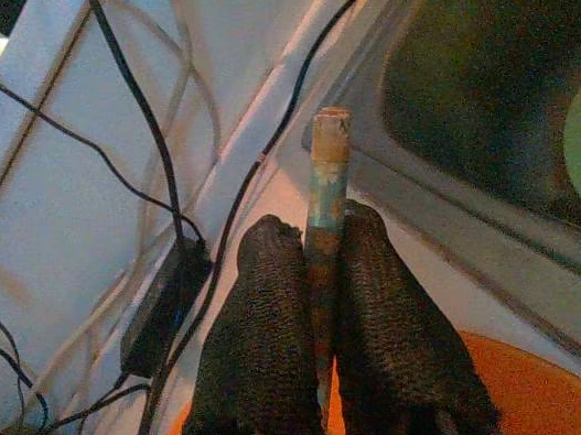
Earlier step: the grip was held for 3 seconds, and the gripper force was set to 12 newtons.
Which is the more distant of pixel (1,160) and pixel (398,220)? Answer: pixel (1,160)
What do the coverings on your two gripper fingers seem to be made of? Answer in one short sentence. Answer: They seem to be made of a dark, textured woven or knitted material.
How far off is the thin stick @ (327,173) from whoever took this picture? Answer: About 81 mm from the camera.
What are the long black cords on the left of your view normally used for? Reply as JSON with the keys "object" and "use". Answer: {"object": "black cords", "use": "carrying electrical power or signals"}
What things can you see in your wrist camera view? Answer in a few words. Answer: Cables, black power adapter, worn stick, dark gripper fingers, orange round surface, grey-rimmed dark panel
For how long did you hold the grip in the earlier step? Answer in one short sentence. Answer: The grip was held for 3 seconds.
